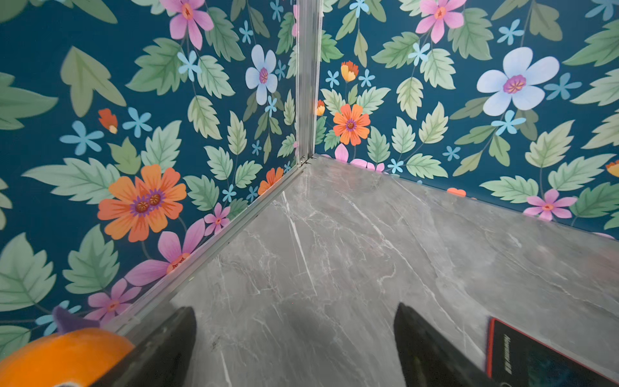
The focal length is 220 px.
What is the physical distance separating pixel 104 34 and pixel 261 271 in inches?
10.95

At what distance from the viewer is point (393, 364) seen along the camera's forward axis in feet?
0.679

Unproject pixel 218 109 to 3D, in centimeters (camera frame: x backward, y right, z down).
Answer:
(-32.4, -12.5, -11.7)

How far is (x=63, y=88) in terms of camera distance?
183 mm

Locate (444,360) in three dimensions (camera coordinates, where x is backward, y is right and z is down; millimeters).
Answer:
(-65, 43, 47)

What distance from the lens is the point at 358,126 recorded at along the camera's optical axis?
1.578 ft

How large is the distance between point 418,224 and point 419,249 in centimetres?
5.3

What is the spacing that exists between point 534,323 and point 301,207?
31.7cm

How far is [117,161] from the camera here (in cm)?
23.1

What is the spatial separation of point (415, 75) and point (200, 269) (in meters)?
0.459

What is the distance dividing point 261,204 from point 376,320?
10.05 inches

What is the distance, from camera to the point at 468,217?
14.33 inches

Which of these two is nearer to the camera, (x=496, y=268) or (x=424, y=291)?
(x=424, y=291)

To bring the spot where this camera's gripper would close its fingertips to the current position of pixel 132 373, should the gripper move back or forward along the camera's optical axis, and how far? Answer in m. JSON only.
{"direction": "back", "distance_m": 0.034}

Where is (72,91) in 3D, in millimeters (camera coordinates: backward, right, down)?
(-188, -200, -83)

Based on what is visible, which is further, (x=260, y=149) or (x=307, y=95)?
(x=307, y=95)

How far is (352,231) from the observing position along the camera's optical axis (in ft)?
1.116

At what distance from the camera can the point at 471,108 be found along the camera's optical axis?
1.208ft

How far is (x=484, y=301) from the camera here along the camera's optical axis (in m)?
0.253

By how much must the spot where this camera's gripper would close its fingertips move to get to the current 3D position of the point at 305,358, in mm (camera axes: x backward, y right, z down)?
(-114, 4, 100)

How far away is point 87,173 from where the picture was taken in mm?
213

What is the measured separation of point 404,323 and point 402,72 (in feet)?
1.392

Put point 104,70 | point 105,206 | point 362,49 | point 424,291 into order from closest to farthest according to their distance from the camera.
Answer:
point 104,70, point 105,206, point 424,291, point 362,49

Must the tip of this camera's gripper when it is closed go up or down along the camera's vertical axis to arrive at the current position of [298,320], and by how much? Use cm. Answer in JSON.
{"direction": "down", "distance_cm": 8.0}

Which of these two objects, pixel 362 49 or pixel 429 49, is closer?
pixel 429 49

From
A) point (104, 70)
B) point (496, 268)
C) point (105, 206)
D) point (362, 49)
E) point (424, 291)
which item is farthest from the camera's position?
point (362, 49)

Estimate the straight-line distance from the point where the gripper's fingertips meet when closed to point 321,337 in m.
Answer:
0.158
